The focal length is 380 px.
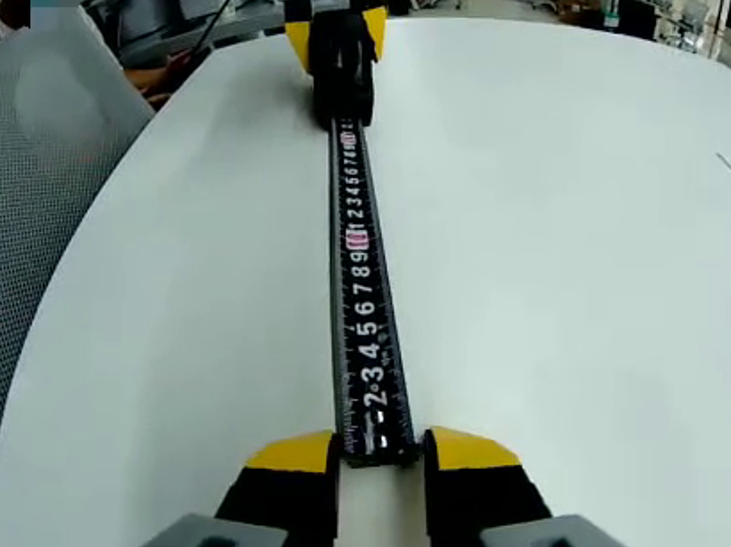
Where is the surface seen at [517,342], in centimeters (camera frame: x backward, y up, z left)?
(-14.8, -3.0, -6.4)

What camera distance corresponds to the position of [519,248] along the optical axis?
0.181m

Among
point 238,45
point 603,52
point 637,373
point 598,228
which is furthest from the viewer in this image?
point 238,45

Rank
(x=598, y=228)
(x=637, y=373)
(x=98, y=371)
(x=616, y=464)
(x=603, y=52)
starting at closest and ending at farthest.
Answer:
1. (x=616, y=464)
2. (x=637, y=373)
3. (x=98, y=371)
4. (x=598, y=228)
5. (x=603, y=52)

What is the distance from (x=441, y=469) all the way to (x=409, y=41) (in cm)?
48.4

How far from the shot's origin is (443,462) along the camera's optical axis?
0.280 feet

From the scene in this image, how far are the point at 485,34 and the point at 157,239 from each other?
0.495m

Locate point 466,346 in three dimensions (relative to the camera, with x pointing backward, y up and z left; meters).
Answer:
(-0.150, -0.031, -0.041)

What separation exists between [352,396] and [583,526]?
0.288ft

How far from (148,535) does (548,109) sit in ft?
1.277

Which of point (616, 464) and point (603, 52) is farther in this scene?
point (603, 52)

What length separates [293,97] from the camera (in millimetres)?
325

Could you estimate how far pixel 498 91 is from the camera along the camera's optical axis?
30.3cm

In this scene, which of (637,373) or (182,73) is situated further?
(182,73)

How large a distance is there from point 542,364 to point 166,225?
0.742 ft

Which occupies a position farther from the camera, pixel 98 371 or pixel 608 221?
pixel 608 221

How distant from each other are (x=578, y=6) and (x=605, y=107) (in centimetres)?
435.5

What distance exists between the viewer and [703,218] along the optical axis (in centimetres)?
18.2

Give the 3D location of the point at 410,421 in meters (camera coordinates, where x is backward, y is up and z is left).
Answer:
(-0.119, -0.050, -0.015)

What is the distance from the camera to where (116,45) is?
101.1cm

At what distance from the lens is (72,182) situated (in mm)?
267

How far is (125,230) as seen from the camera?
0.722 feet

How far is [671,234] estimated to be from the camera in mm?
176
